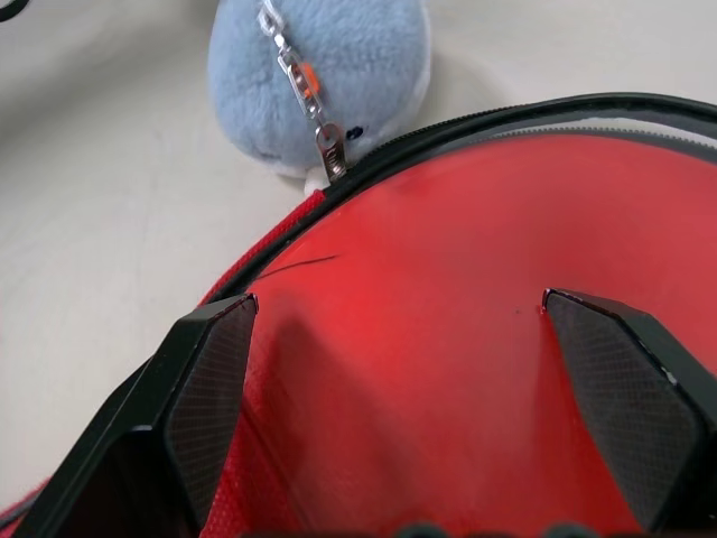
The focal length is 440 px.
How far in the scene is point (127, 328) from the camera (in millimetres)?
148

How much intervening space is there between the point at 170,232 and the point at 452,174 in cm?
10.6

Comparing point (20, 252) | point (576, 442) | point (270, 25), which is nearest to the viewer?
point (576, 442)

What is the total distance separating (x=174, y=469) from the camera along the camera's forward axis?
0.204 feet

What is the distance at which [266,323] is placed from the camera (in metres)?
0.111

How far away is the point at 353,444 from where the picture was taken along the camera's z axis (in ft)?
0.311

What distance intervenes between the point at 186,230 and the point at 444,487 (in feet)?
0.410

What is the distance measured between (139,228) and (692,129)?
0.189 m

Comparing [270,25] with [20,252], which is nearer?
[270,25]

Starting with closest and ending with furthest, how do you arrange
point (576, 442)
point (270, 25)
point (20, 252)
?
1. point (576, 442)
2. point (270, 25)
3. point (20, 252)

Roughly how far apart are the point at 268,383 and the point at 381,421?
0.091 ft

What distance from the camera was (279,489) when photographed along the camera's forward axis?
3.61 inches

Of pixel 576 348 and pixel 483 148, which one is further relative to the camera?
pixel 483 148

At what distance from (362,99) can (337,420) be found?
0.089 metres

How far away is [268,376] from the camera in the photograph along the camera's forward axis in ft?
0.343

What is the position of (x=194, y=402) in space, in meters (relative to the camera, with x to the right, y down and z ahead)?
(-0.024, 0.021, 0.068)

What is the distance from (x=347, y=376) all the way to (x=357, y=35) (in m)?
0.091

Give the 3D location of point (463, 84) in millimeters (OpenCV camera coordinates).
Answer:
(44, -73, 173)

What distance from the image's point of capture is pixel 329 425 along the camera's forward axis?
0.097 metres

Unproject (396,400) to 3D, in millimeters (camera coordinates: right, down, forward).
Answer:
(10, 29, 98)

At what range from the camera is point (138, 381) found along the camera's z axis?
2.57 inches

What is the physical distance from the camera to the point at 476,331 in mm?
104

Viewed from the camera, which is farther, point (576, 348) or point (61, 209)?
point (61, 209)
